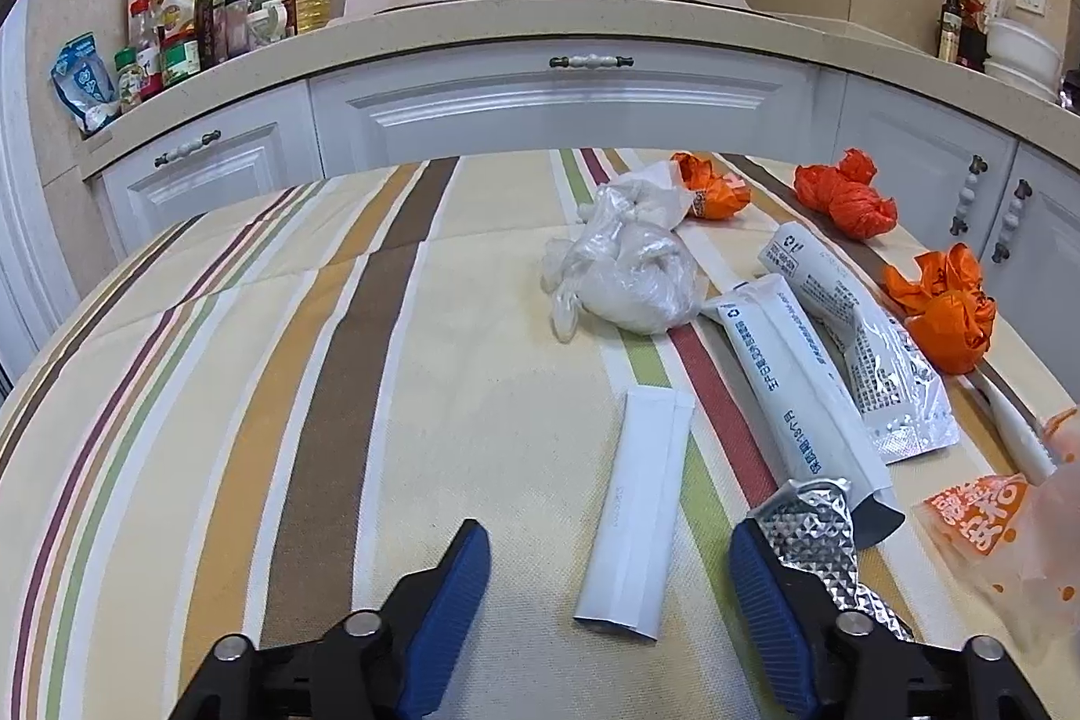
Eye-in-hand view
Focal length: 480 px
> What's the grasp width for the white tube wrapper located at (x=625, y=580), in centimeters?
2.0 centimeters.
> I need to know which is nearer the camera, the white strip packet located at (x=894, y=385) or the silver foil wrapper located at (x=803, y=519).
The silver foil wrapper.
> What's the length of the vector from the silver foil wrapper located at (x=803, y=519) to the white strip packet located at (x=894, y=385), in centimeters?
7.8 centimeters.
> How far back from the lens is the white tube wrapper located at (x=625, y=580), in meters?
0.116 meters.
